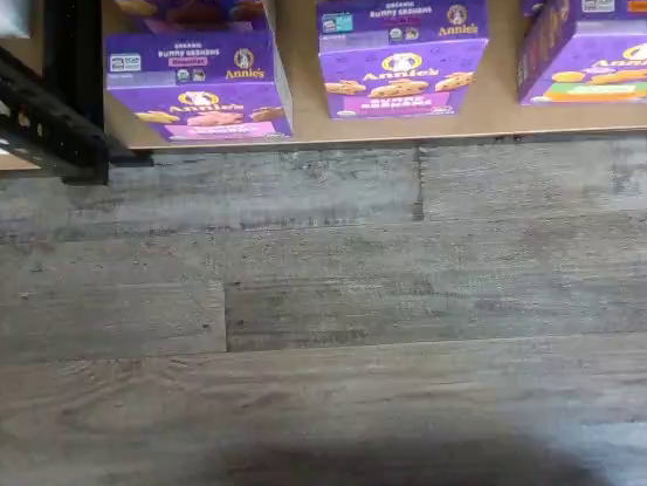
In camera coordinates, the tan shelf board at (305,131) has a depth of 30.9 in.
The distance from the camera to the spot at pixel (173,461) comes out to 32.1 in.
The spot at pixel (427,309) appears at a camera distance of 32.2 in.
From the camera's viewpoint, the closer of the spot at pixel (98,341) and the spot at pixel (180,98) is the spot at pixel (180,98).
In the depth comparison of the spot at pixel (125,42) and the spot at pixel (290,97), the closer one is the spot at pixel (125,42).
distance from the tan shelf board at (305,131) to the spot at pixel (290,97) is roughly 1.7 in
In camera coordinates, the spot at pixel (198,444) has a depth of 32.2 in.
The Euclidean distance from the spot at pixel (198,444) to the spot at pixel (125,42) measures 18.0 in.
